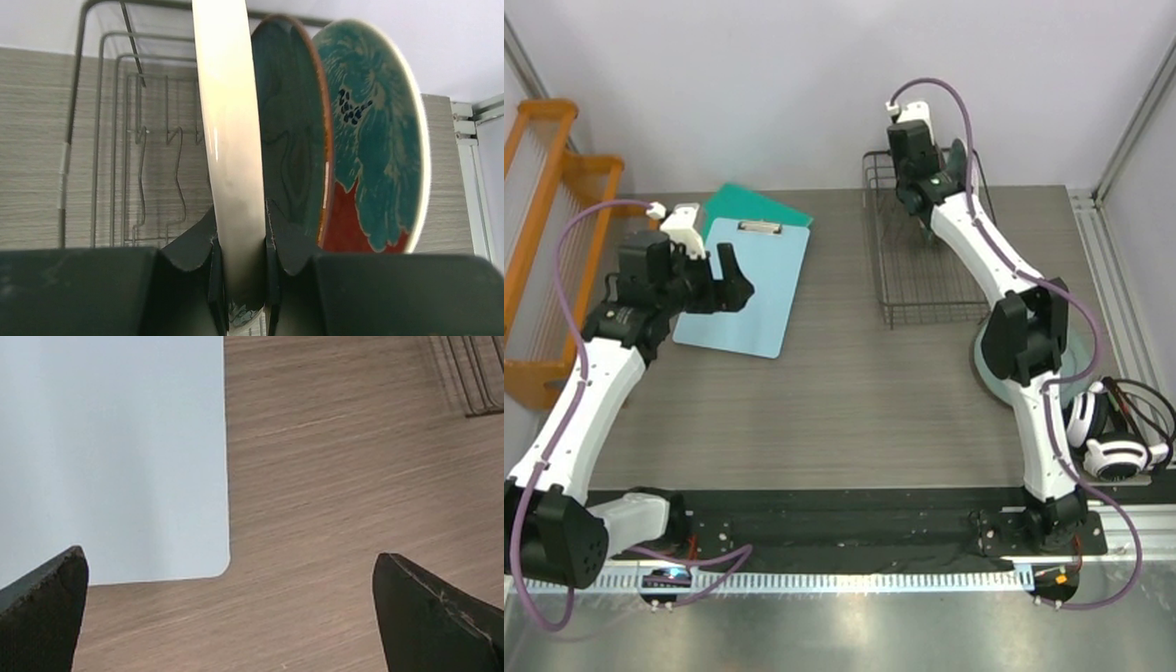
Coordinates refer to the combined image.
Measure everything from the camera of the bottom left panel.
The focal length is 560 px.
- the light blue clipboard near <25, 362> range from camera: 33 centimetres
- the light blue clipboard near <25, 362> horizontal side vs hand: left
